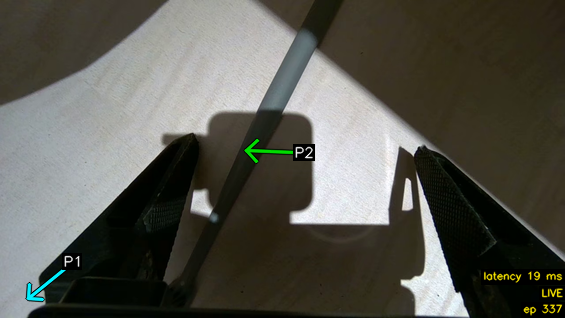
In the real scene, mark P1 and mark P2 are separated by 117 millimeters, point to point.
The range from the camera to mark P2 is 137 millimeters.
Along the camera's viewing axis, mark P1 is 126 millimeters out.
